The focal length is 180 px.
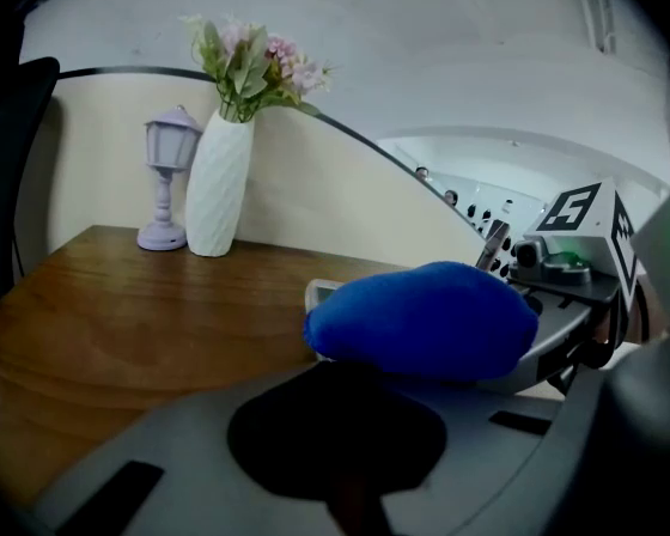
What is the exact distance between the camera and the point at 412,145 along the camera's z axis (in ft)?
10.067

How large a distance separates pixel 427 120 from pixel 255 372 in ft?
9.352

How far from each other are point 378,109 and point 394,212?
9.980 ft

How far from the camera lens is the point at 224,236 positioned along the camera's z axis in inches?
8.75

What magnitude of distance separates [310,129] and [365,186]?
0.557 feet

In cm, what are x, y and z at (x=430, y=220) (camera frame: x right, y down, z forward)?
(32.0, -16.0, 56.4)

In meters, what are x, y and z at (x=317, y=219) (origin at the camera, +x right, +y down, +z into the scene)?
(-0.036, -0.104, 0.377)

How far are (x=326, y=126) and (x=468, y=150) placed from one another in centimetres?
386.0

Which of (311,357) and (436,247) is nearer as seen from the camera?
(311,357)

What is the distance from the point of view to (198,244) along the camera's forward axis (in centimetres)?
20.7

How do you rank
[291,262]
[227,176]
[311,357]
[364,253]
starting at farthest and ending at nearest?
1. [364,253]
2. [291,262]
3. [227,176]
4. [311,357]

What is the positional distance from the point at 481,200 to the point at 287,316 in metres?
4.139

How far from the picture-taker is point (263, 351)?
13.1cm

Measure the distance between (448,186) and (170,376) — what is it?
14.908 feet

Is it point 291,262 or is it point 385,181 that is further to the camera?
point 385,181

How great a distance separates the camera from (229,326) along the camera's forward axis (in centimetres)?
13.8

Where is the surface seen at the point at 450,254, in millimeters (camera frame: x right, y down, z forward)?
(519, -64, 740)

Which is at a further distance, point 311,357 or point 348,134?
point 348,134

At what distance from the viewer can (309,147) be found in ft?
0.985

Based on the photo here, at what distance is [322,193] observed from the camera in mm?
355

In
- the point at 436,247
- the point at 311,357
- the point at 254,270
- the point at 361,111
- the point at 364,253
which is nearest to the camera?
the point at 311,357

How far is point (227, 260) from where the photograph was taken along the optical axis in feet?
0.772

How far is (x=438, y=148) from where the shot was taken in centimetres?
297.7
